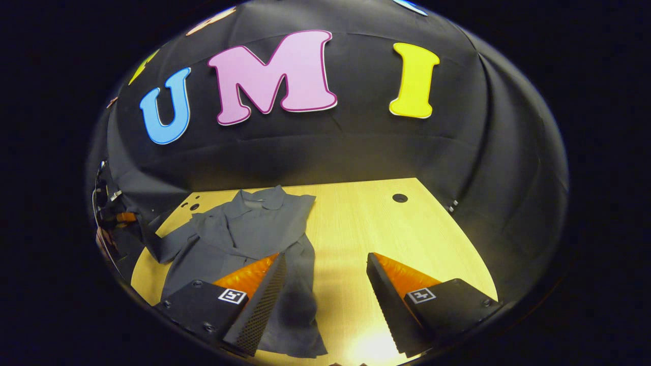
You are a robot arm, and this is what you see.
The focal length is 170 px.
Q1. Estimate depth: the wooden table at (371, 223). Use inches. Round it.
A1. 17in

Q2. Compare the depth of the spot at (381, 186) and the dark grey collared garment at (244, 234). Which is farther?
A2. the spot at (381, 186)

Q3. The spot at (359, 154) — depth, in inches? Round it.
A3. 21in

